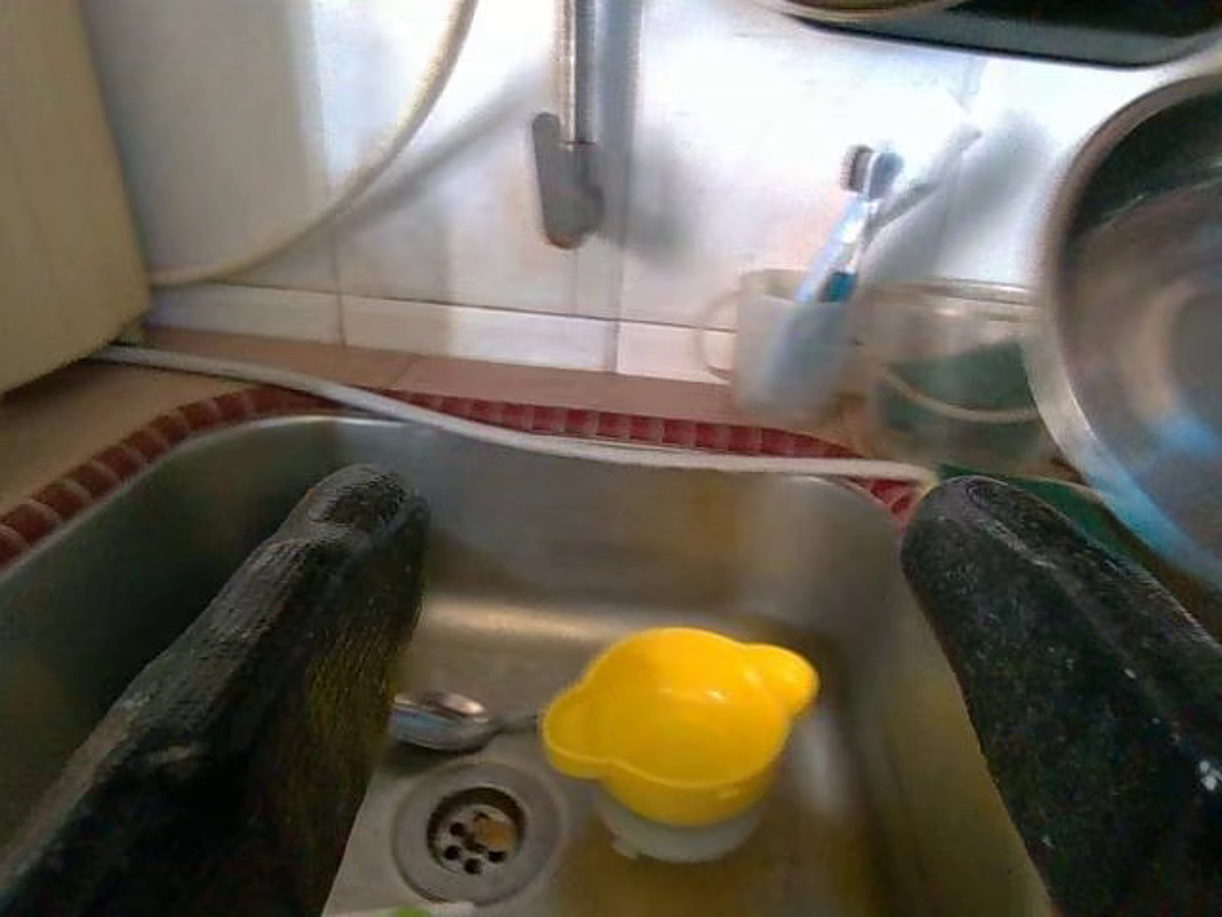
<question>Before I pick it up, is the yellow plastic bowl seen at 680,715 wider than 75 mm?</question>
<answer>yes</answer>
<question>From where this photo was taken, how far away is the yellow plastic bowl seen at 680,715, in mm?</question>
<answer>401 mm</answer>
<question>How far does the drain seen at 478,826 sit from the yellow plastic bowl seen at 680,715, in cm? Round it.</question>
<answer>12 cm</answer>
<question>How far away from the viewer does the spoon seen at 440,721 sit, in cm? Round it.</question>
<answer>43 cm</answer>
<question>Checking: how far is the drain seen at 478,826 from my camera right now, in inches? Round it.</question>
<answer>16 in</answer>
